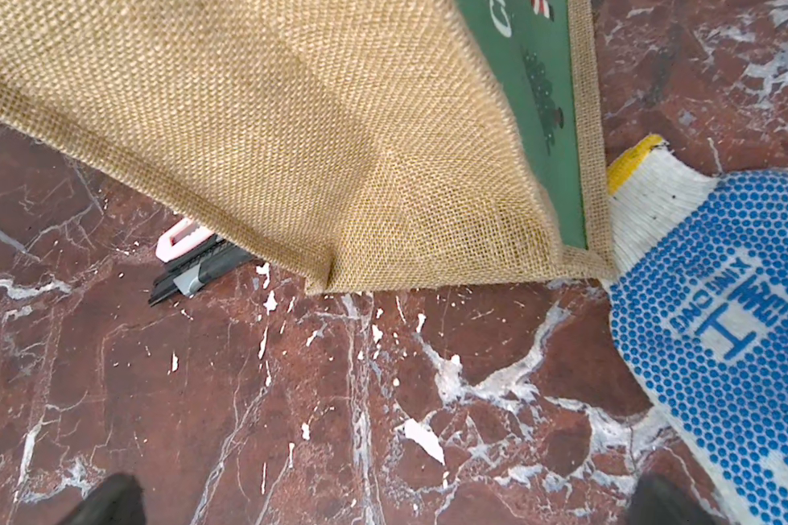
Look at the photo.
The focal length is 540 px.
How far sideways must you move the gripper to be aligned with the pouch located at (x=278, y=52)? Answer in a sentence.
I need to move sideways to line up with the pouch located at (x=278, y=52), and the move is 4.0 cm to the left.
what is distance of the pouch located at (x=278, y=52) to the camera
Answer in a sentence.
Relative to the camera, the pouch located at (x=278, y=52) sits at a depth of 20.6 cm.
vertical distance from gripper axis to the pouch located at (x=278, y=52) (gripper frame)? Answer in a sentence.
In the end effector frame, the vertical misalignment between the approach axis and the pouch located at (x=278, y=52) is 3.9 cm up.
